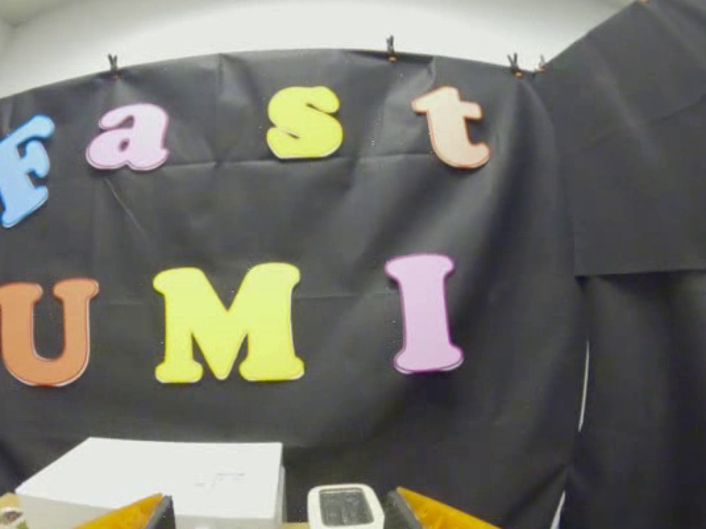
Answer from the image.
**Question:** Need the farther of the spot at pixel [609, 463] and the spot at pixel [542, 178] from the camera.
**Answer:** spot at pixel [542, 178]

**Question:** Is the spot at pixel [183, 188] less than 2 m out from the lens?
**Answer:** yes

**Question:** Give me the range from the camera to the spot at pixel [347, 230]. (in m) No need to be exact.
**Answer:** 1.06

**Question:** how far apart the spot at pixel [75, 195] and the spot at pixel [57, 104]
(in m) No need to be exact.
**Answer:** 0.41

**Question:** What is the depth value of the spot at pixel [542, 283] in m? No need to be exact.
**Answer:** 1.06

**Question:** Depth estimate for the spot at pixel [57, 104], please. (in m) No need to be exact.
**Answer:** 1.00

**Question:** How far off is the spot at pixel [542, 178] from the spot at pixel [609, 463] in m? No need to be exact.
**Answer:** 0.88

